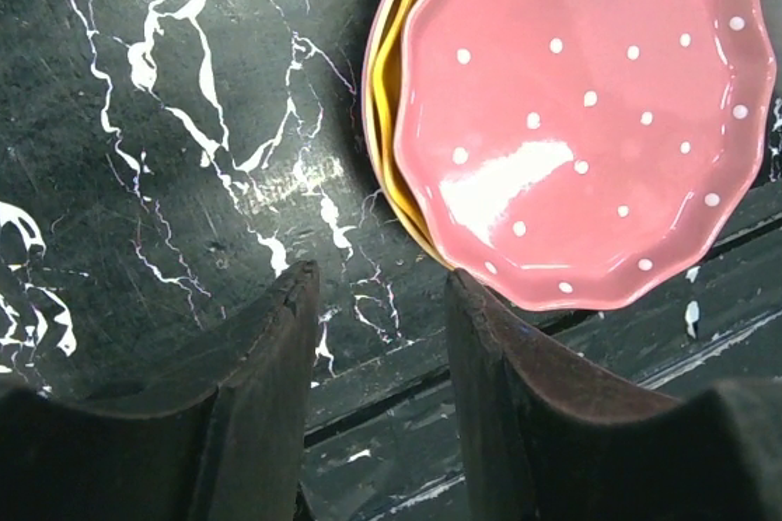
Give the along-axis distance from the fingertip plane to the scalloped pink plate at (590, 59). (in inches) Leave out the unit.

5.9

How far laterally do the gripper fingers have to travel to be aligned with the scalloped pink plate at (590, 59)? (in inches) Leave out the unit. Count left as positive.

-3.8

